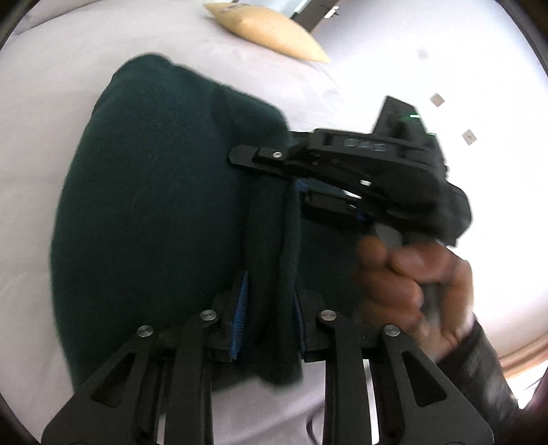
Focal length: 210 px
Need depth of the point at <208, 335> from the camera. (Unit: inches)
2.6
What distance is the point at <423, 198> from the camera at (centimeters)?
8.8
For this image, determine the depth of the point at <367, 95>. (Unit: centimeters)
126.6
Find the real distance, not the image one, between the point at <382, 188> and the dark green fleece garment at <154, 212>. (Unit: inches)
5.0
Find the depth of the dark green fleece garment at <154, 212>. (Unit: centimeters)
10.6
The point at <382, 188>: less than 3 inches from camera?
No
